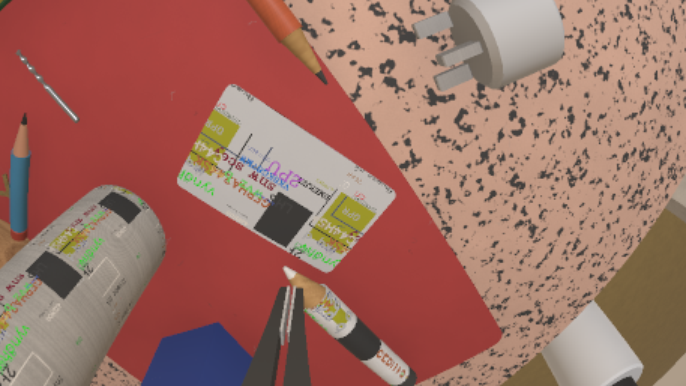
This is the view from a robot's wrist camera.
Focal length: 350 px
lateral move to align with the drill bit seen at <50, 89>: left by 126mm
the block seen at <195, 379> left/right of gripper: left
TCP lateral offset to the can: left by 74mm
the plug target offset from the fingertips: right by 65mm, up by 76mm, forward by 24mm
the block seen at <195, 379> ahead of fingertips along the gripper's axis: 19mm
move to the marker seen at <352, 332> in tool frame: right by 22mm, down by 65mm, forward by 46mm
forward gripper travel left to the card: 58mm
Wrist image vertical direction from the tool axis for the marker seen at <20, 183>: up
